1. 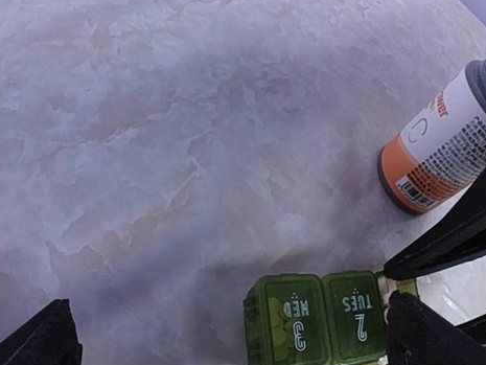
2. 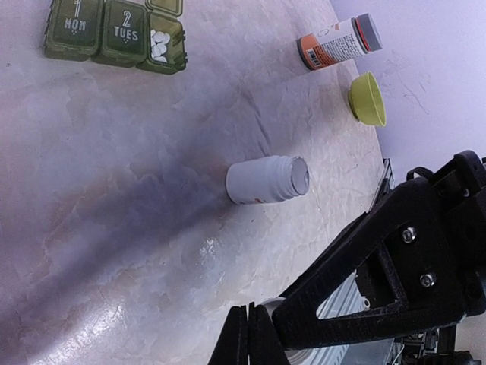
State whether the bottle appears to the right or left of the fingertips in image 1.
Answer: Right
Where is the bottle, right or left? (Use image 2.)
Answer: Right
